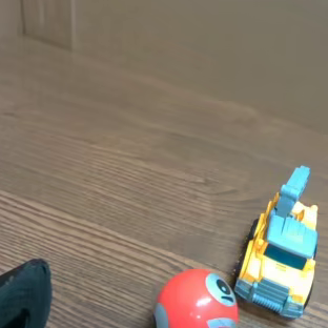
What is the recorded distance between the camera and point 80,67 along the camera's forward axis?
2.093 feet

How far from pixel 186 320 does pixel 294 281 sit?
0.310 ft

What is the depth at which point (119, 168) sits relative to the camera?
0.412 m

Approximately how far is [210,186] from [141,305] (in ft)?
0.567

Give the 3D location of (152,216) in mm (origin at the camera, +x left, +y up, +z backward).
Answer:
(10, -53, -355)

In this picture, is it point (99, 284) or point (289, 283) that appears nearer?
point (289, 283)

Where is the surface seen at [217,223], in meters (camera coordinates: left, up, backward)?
(-0.056, -0.062, -0.357)

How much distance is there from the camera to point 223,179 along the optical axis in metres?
0.421

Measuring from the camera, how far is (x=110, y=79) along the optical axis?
0.615 meters

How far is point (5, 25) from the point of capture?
68.9 centimetres

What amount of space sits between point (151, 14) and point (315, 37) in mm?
282

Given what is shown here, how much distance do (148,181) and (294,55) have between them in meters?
0.334

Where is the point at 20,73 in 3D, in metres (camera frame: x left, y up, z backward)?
(0.225, 0.145, -0.583)

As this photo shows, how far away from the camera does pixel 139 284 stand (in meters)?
0.289

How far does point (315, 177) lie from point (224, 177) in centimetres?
13.9

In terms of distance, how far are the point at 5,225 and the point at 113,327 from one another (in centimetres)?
13.7

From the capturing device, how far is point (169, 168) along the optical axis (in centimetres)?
42.5

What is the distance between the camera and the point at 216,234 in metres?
0.342

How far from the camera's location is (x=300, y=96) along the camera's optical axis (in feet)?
1.847

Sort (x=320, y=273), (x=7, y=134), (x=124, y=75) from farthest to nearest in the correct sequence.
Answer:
(x=124, y=75), (x=7, y=134), (x=320, y=273)

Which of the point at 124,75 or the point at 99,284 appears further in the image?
the point at 124,75

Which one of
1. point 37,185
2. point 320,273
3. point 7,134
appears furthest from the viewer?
point 7,134

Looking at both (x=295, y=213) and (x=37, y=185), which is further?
(x=37, y=185)
